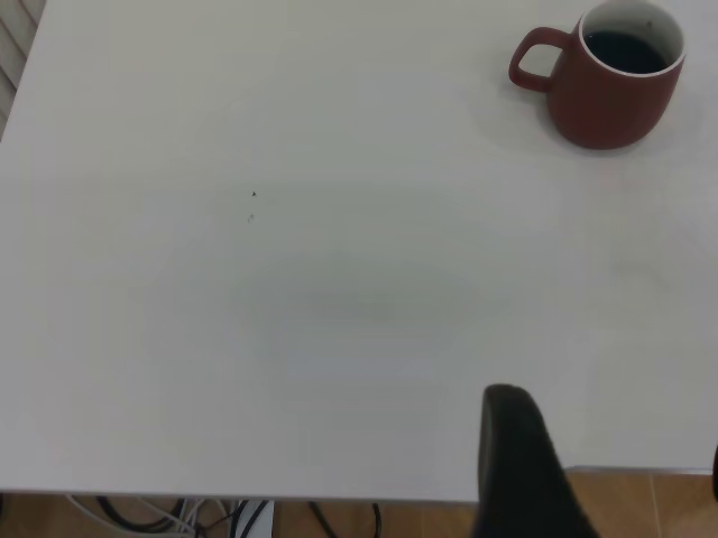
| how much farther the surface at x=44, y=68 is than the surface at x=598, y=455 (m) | 0.136 |
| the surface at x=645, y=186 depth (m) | 0.536 |
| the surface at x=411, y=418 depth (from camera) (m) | 0.461 |
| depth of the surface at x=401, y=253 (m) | 0.513 |
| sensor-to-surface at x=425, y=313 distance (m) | 0.493 |
